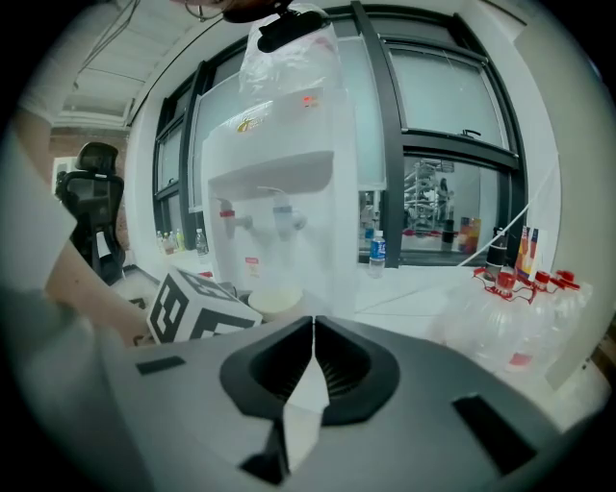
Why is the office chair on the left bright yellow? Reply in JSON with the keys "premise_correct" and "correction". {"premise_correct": false, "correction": "The office chair on the left is black, not bright yellow."}
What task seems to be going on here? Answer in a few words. Possibly getting water from the dispenser
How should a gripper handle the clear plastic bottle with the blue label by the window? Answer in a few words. Grip gently around the middle, keep upright
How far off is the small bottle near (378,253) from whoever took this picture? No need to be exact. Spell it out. fifty-six centimetres
